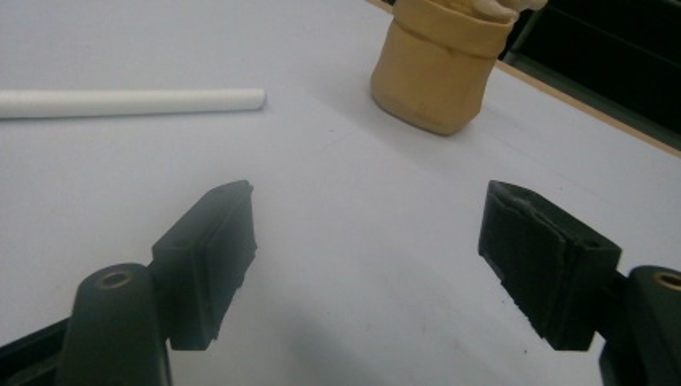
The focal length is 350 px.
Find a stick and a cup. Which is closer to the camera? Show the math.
Stick: at (134, 100), depth ≈ 18.5 cm
Cup: at (437, 68), depth ≈ 22.0 cm
Comparison: 18.5 < 22.0
Closer to the camera: stick
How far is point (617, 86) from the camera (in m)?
1.34
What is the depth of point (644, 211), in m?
0.25
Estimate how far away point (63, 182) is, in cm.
14.7
